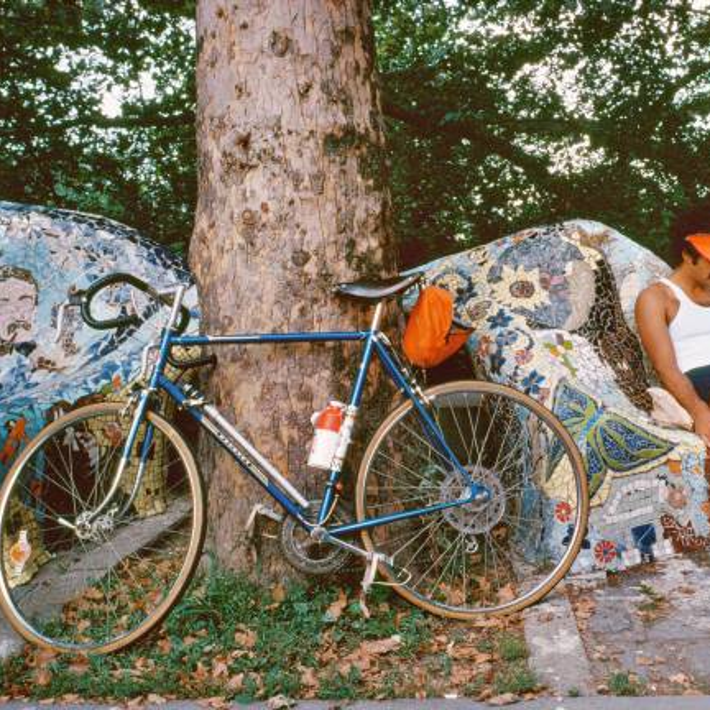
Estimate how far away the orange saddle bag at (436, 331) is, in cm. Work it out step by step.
Opposite edges: (431, 284), (431, 368)
Actual size ≈ 35.3 cm
Size in pixels = 368 - 284 = 84 px
Focal length ≈ 860 px
Distance = focal length · actual size / size in pixels = 860 · 35.3 / 84 = 361.4 cm
